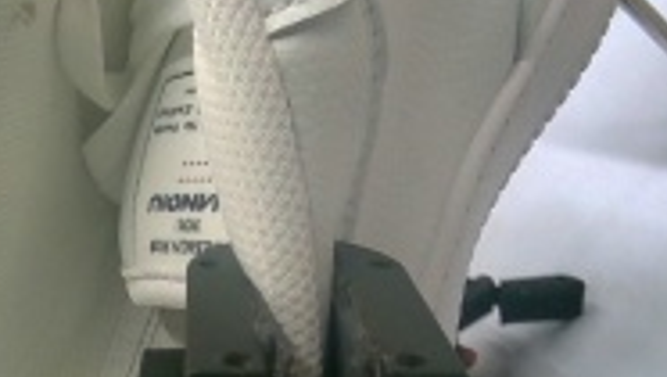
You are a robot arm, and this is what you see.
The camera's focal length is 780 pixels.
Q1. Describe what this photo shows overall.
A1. Two dark gripper jaws at the bottom are closed around a pale, woven strip that looks like a lace or strap. Behind it are off-white surfaces with seams and a tongue-like flap with dark printed text, which look like part of a shoe. The right side has a bright, plain white area.

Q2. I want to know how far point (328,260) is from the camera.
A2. approx. 104 millimetres

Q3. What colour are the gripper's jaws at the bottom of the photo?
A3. The gripper's jaws are dark grey, close to black.

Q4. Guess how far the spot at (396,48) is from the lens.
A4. approx. 128 millimetres

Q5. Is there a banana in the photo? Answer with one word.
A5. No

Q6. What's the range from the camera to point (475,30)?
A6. approx. 152 millimetres

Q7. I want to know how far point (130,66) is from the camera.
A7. approx. 165 millimetres

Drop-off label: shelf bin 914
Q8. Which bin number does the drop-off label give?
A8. Bin 914

